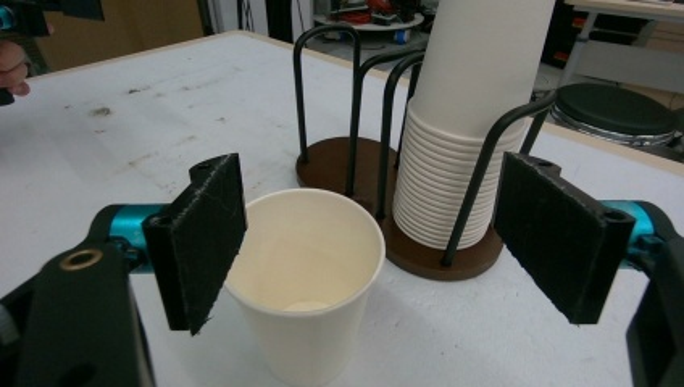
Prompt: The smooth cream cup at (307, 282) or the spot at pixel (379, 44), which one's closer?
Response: the smooth cream cup at (307, 282)

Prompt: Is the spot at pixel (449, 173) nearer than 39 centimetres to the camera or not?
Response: yes

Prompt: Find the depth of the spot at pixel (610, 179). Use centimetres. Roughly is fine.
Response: 35 centimetres

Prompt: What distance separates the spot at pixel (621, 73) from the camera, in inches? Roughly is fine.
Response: 59 inches

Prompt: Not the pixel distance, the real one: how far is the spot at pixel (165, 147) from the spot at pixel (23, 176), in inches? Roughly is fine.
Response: 5 inches

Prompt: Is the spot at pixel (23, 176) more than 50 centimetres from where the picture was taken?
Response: no

